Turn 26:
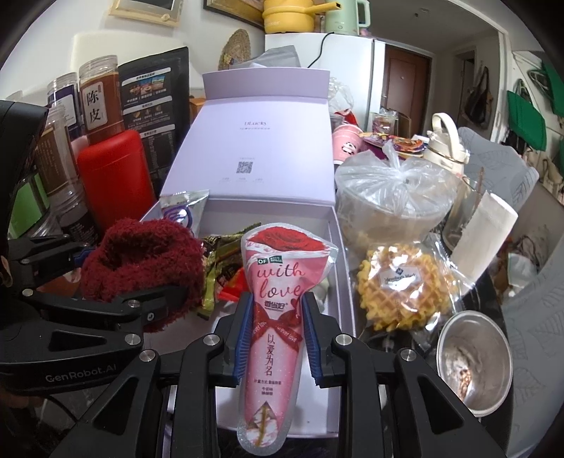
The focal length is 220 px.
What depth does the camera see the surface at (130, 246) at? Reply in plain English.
That's 11.9 cm.
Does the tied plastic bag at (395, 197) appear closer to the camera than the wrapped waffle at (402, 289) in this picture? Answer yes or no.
No
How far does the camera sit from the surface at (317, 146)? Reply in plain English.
Roughly 26.5 cm from the viewpoint.
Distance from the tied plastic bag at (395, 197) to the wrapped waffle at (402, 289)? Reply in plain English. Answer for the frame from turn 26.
approx 8.9 cm
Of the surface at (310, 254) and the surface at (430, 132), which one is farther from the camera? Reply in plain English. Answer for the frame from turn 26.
The surface at (430, 132) is the more distant one.
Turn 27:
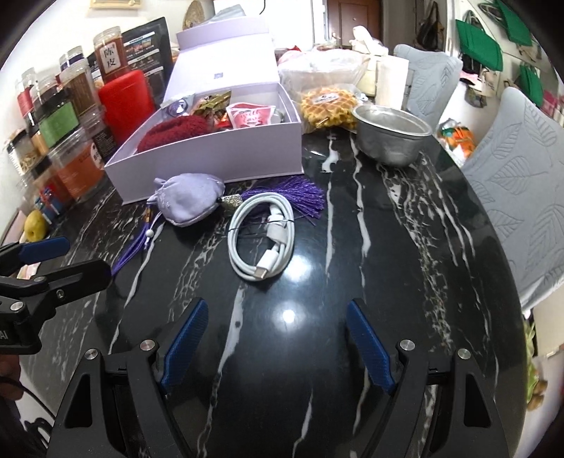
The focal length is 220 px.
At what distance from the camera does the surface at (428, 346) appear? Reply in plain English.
It's roughly 10.5 cm from the lens.
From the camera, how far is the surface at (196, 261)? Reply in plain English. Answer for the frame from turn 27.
Somewhere near 16.1 cm.
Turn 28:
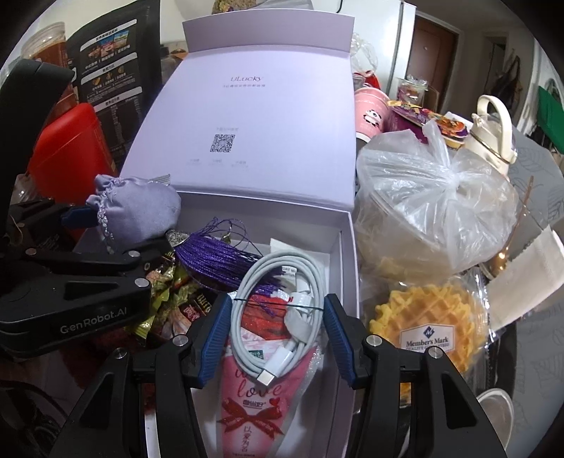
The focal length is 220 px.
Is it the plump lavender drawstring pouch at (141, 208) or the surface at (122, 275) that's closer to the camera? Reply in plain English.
The surface at (122, 275) sits closer.
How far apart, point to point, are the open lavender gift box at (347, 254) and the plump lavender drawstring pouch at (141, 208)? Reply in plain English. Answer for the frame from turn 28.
Roughly 13.9 cm in a straight line.
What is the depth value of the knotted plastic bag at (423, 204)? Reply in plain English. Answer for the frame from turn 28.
That's 11.2 cm.
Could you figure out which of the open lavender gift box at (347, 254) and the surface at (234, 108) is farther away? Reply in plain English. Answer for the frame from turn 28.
The surface at (234, 108) is more distant.
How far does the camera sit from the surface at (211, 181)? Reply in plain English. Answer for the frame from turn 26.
It's roughly 25.2 cm from the lens.
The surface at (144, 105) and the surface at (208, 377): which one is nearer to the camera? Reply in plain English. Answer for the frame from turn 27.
The nearer one is the surface at (208, 377).
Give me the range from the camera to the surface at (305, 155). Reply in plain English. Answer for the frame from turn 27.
Its depth is about 24.1 cm.
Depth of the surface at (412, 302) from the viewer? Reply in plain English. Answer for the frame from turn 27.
That's 12.6 cm.
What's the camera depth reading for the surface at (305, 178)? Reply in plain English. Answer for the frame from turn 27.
Roughly 21.0 cm.
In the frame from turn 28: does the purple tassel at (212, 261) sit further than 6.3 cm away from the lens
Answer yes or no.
Yes
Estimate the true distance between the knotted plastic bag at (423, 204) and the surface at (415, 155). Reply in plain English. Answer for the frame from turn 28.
They're about 5.0 cm apart.
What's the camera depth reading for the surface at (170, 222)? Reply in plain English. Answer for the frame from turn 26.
Its depth is about 13.6 cm.
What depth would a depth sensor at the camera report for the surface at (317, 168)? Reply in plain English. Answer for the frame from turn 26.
I'd say 25.3 cm.
